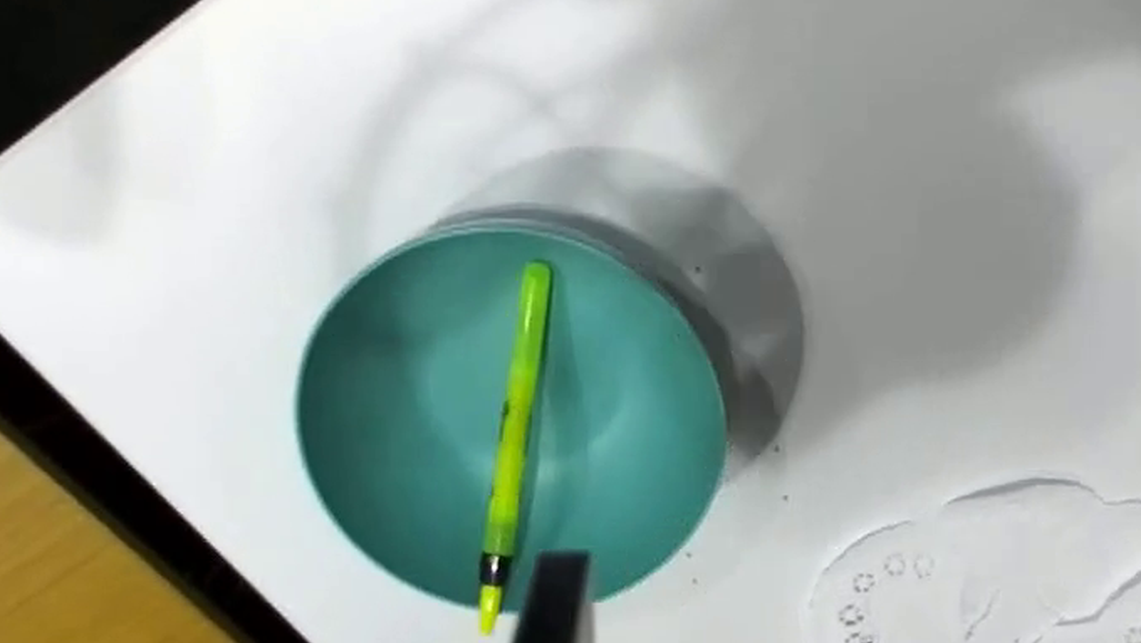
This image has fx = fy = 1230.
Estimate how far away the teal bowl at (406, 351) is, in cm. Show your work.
Actual size ≈ 17.0 cm
Opposite edges: (300, 441), (716, 387)
Size in pixels = √((716 - 300)² + (441 - 387)²) = 419 px
Distance from the camera = focal length × actual size / size in pixels = 1230 × 17.0 / 419 = 49.9 cm
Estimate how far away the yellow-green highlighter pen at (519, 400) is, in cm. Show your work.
Actual size ≈ 16.1 cm
Opposite edges: (486, 634), (540, 262)
Size in pixels = √((540 - 486)² + (634 - 262)²) = 376 px
Distance from the camera = focal length × actual size / size in pixels = 1230 × 16.1 / 376 = 52.7 cm
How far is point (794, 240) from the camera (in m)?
0.53
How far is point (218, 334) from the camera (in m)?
0.53
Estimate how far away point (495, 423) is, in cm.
55.8
